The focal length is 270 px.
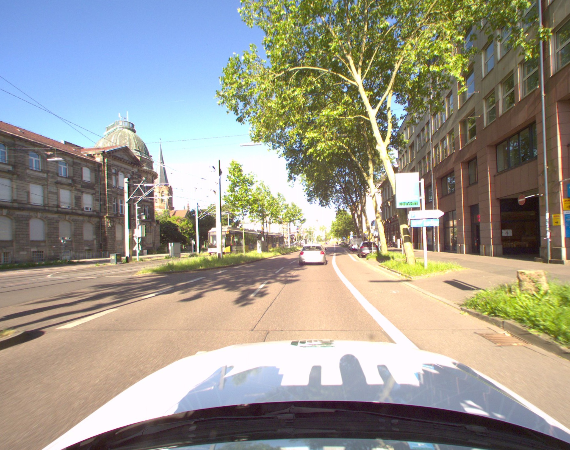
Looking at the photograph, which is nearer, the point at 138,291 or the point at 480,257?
the point at 138,291

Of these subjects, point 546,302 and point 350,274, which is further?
point 350,274

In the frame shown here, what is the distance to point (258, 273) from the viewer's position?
43.1 ft

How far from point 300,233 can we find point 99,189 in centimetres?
3581

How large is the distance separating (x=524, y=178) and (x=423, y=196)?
1781 cm

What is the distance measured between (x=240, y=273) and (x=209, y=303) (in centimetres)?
668

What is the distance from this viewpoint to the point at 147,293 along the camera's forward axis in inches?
333

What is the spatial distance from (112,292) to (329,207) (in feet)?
142

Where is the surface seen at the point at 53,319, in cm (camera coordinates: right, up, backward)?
(-467, -192, -581)

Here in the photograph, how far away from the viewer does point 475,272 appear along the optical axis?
9.89 metres

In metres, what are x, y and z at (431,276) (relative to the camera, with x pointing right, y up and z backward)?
(5.85, -2.00, -10.01)

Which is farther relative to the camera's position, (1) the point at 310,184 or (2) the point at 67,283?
(1) the point at 310,184

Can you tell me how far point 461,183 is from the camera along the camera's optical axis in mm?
20421

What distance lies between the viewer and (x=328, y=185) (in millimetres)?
40931

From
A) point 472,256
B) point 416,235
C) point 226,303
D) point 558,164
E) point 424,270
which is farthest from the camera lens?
point 416,235

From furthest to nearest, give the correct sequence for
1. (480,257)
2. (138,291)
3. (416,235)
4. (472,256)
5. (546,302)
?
(416,235), (472,256), (480,257), (138,291), (546,302)

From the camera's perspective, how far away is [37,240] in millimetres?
37760

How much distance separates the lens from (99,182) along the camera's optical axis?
47.0 m

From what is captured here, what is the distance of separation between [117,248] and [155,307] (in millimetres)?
49120

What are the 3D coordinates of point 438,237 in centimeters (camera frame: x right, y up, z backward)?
(1556, -123, -2547)

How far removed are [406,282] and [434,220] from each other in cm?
2097

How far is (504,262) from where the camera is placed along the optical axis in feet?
41.5

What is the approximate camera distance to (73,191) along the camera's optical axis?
42.7 metres
